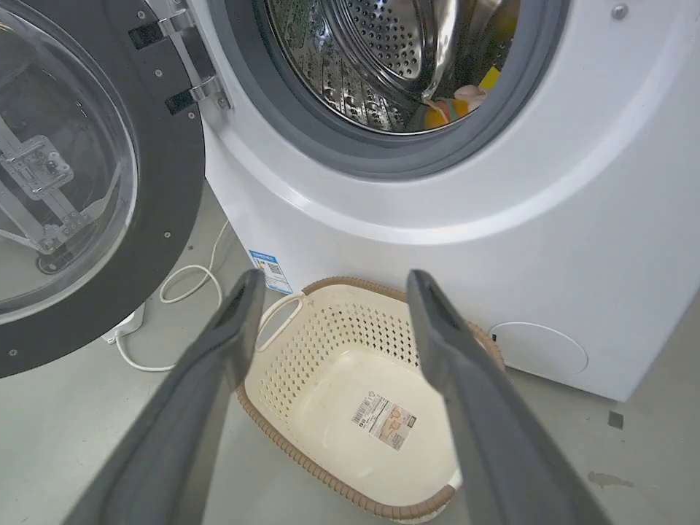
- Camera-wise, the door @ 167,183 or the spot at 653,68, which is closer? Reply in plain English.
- Depth-wise, of the door @ 167,183 and the spot at 653,68, the nearer is the spot at 653,68.
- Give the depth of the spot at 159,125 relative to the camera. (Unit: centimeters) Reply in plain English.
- The spot at 159,125 has a depth from the camera of 39.5 cm.
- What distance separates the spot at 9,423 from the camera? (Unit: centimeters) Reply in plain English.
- Seen from the camera, the spot at 9,423 lies at a depth of 67.4 cm.
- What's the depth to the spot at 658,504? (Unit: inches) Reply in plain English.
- From the viewpoint of this photo, the spot at 658,504 is 16.0 in away.
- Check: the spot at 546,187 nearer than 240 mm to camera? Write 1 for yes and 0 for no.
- 0
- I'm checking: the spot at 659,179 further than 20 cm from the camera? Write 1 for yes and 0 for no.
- 1
